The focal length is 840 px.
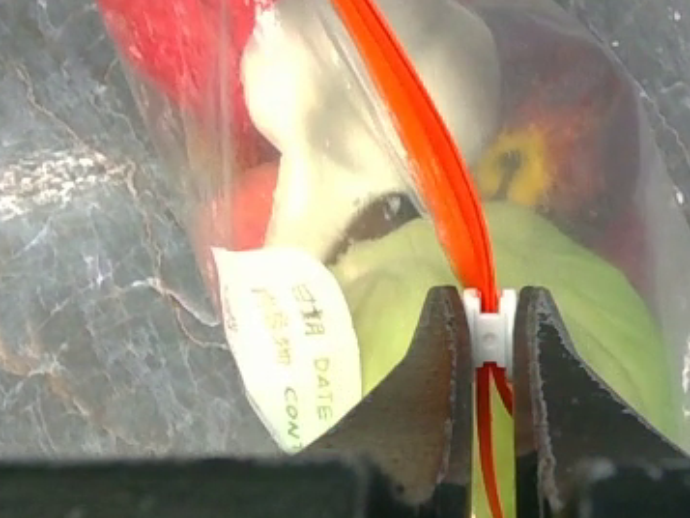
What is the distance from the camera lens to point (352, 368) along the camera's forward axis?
0.171m

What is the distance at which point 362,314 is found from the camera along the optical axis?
0.171 metres

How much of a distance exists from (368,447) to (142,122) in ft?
0.984

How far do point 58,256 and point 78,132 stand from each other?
0.050 metres

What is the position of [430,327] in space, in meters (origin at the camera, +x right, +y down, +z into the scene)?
(0.012, 0.010, 0.118)

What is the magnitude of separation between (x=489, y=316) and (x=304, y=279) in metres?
0.057

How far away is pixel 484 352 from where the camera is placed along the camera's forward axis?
108 millimetres

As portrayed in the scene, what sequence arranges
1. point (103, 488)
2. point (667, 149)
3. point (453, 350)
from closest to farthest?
point (103, 488), point (453, 350), point (667, 149)

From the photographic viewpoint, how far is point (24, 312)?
358 mm

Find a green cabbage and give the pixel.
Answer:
(544, 273)

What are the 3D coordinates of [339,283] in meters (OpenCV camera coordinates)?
(0.000, 0.005, 0.173)

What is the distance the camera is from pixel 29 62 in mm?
362

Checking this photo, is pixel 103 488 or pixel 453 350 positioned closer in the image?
pixel 103 488

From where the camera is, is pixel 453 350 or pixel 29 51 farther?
pixel 29 51

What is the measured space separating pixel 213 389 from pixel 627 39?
0.759ft

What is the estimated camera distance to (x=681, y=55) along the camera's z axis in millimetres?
354

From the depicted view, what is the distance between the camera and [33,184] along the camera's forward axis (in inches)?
14.16

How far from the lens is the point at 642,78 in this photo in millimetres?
353
